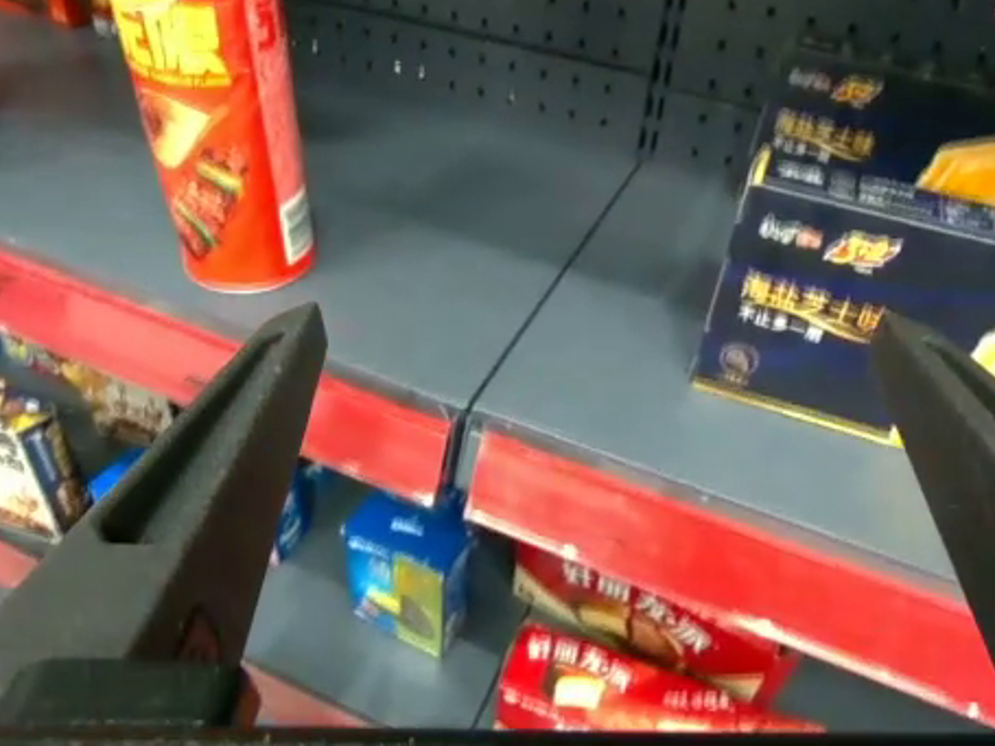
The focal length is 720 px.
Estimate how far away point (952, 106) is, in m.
0.43
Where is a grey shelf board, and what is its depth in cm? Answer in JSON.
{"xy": [460, 195], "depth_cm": 46.0}
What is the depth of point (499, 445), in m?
0.32
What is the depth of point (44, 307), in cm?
36.9
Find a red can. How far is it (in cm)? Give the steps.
Location: (202, 36)
Endpoints: (147, 130), (294, 107)
Size in pixels = √((294 - 147)² + (130 - 107)²) = 149 px
Actual size ≈ 6.3 cm
Distance = focal length · actual size / size in pixels = 720 · 6.3 / 149 = 30.4 cm
